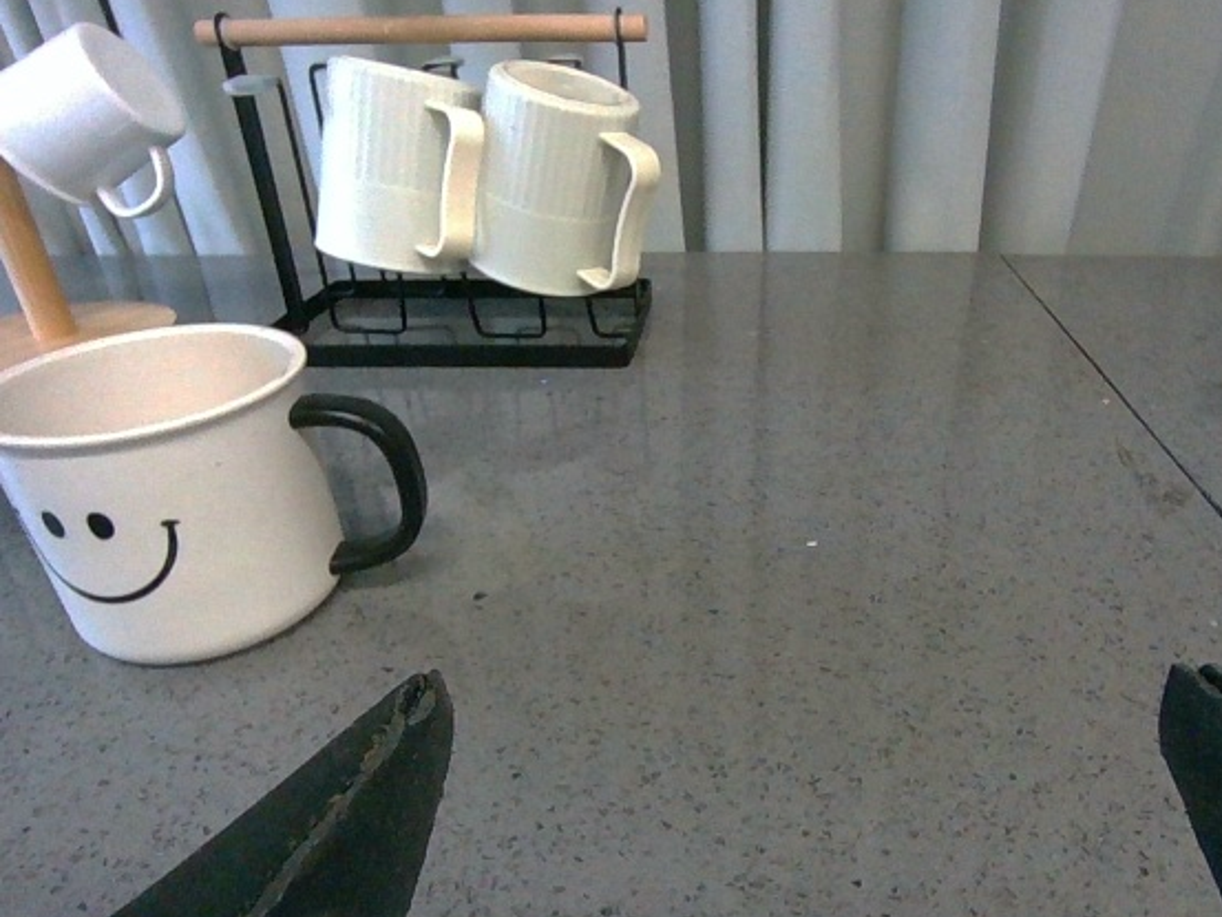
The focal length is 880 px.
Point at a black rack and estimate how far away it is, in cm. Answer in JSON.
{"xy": [385, 317], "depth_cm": 58.4}
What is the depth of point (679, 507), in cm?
37.0
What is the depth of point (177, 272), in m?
0.696
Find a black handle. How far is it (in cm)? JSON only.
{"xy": [317, 409], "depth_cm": 28.0}
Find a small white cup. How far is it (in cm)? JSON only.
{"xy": [401, 127], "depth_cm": 42.9}
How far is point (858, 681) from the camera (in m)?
0.276
